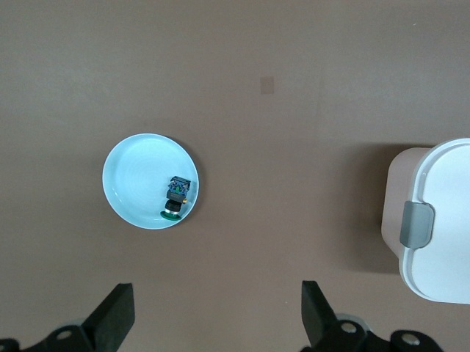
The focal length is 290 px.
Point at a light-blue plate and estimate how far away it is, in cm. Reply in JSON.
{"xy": [141, 165], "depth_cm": 54.6}
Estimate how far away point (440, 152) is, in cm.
37.0
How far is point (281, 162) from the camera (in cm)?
53.3
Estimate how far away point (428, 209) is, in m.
0.38
